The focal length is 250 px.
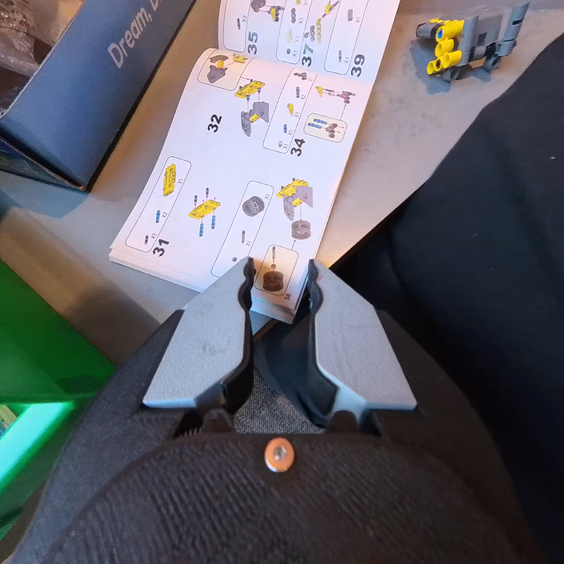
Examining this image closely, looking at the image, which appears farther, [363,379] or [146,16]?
[146,16]

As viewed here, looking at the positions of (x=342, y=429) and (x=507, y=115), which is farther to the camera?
(x=507, y=115)

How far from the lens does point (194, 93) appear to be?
17.6cm

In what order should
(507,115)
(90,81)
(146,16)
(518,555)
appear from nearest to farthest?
(518,555) < (507,115) < (90,81) < (146,16)

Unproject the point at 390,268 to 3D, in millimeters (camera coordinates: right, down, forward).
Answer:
(70, -9, 158)

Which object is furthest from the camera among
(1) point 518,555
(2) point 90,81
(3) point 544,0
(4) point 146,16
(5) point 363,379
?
(3) point 544,0

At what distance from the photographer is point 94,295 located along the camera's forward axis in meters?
0.16

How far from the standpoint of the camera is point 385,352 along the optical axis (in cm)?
7.7

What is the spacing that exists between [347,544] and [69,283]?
19.7 cm

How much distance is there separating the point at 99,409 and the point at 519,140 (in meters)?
0.19

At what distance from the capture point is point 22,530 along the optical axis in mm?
128

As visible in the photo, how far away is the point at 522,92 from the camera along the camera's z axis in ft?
0.39

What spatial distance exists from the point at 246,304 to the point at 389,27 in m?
0.23

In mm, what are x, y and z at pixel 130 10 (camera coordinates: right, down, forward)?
(-100, -180, 164)

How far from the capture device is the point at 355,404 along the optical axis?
0.06 m

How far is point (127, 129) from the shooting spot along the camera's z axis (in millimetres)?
188

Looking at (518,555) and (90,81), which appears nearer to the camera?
(518,555)

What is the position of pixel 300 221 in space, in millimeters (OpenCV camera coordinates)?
(12, -39, 159)

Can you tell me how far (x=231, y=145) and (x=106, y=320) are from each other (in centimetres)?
13.8

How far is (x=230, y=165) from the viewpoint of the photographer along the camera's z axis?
163mm

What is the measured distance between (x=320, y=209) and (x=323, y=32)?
0.452 ft

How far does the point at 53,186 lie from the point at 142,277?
0.10 meters

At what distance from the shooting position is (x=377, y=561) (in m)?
0.04
